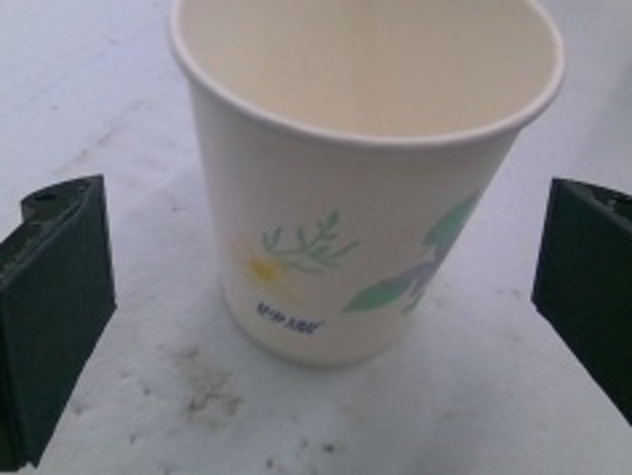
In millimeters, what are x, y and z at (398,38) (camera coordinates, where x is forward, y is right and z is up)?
(137, 19, 48)

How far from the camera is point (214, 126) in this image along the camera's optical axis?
9.6 cm

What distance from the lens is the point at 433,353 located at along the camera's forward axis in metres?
0.154

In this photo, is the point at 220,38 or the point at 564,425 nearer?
the point at 220,38

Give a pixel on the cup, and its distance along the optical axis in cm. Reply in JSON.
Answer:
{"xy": [366, 153], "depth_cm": 8.4}

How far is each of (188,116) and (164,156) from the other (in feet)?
0.078

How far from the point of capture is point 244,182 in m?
0.101

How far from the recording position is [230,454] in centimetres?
13.1

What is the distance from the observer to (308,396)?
5.60 inches

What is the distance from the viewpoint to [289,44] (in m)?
0.136

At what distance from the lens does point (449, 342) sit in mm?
157

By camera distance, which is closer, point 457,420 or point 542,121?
point 457,420

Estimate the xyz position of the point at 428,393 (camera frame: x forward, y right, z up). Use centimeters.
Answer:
(14.7, 2.7, -3.8)

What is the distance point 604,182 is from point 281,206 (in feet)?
0.496

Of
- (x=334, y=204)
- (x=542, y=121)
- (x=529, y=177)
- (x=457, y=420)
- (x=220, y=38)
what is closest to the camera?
(x=334, y=204)

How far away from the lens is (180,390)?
13.9 centimetres

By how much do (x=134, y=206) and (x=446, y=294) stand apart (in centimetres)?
9.7

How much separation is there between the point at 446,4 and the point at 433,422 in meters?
0.097
